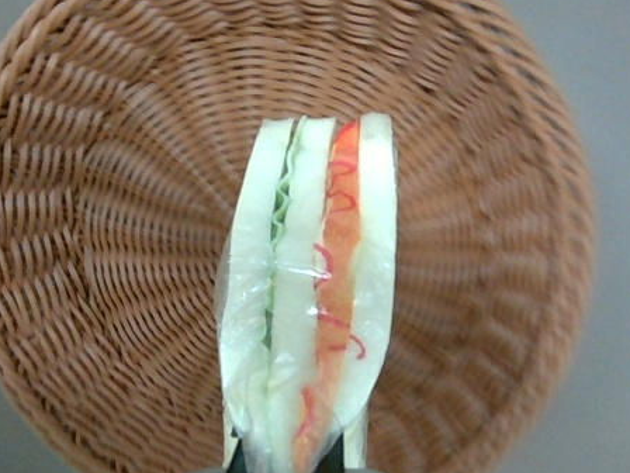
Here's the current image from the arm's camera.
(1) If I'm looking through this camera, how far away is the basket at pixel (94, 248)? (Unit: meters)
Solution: Looks like 0.300 meters.
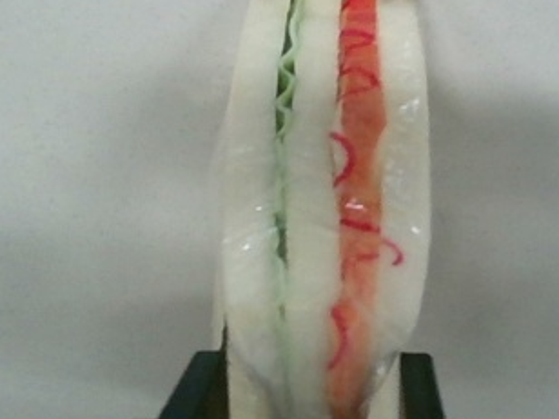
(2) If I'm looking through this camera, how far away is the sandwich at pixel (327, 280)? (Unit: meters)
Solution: Looks like 0.149 meters.
